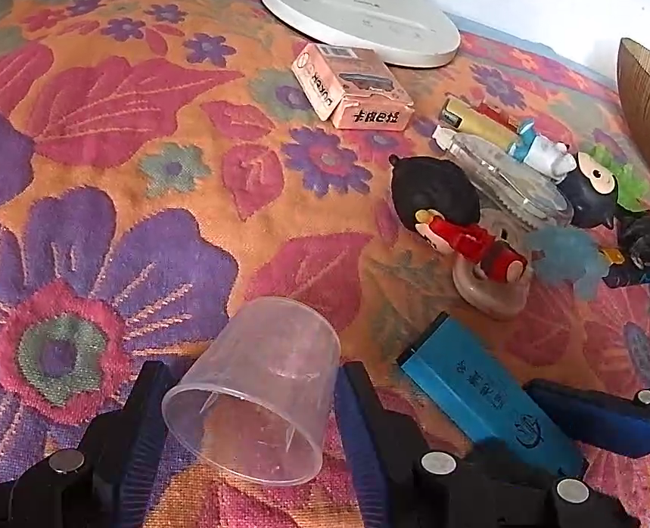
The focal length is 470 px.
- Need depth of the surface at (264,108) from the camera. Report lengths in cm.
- Approximately 21.4 cm.
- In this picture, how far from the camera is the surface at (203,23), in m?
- Its depth is about 0.245 m.
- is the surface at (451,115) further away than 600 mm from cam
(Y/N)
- N
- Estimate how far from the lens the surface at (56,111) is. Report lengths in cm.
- Its depth is about 17.0 cm.
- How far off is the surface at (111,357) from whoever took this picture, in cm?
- Roughly 12.2 cm from the viewpoint.
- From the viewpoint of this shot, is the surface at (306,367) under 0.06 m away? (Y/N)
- N
